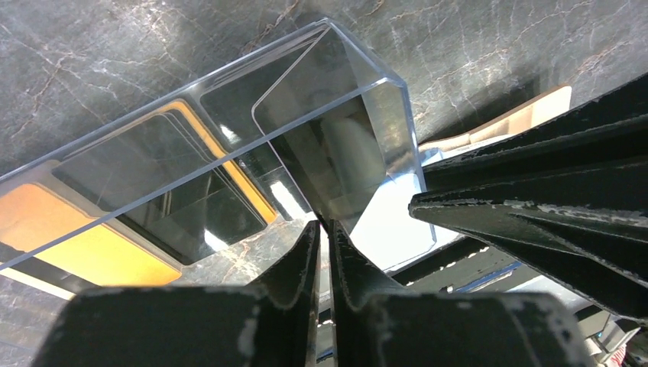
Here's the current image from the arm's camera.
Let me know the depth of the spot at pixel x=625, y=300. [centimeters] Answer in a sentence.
From the lens, the spot at pixel x=625, y=300 is about 10.6 cm away.

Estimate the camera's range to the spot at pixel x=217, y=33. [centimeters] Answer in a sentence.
The image puts the spot at pixel x=217, y=33 at a depth of 12.7 cm.

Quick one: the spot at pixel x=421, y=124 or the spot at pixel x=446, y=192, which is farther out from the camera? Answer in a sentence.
Of the two, the spot at pixel x=446, y=192 and the spot at pixel x=421, y=124, the farther is the spot at pixel x=421, y=124.

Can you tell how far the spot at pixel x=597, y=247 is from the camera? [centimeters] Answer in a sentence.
Along the camera's viewing axis, the spot at pixel x=597, y=247 is 9.3 cm out.

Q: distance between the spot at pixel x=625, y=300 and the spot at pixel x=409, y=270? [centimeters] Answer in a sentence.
distance from the spot at pixel x=625, y=300 to the spot at pixel x=409, y=270 is roughly 20.2 cm

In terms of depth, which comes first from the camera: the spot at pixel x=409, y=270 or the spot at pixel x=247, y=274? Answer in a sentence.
When the spot at pixel x=409, y=270 and the spot at pixel x=247, y=274 are compared by distance to the camera, the closer is the spot at pixel x=247, y=274.

